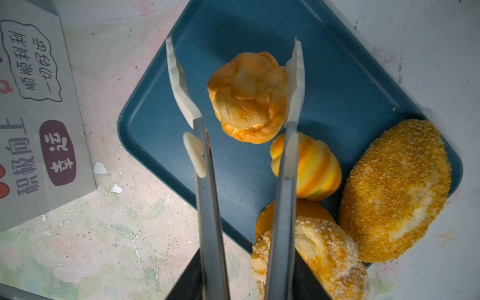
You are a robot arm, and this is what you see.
From the camera's view, to catch the oval crumb-coated bun located at (394, 189) before it topples sideways into the small golden bun located at (249, 95), put the support on its right or left side?
Left.
Supposing the image were spun a quarter turn four times, would the oval crumb-coated bun located at (394, 189) lie to the right or left of the small golden bun located at (249, 95)?
Right.
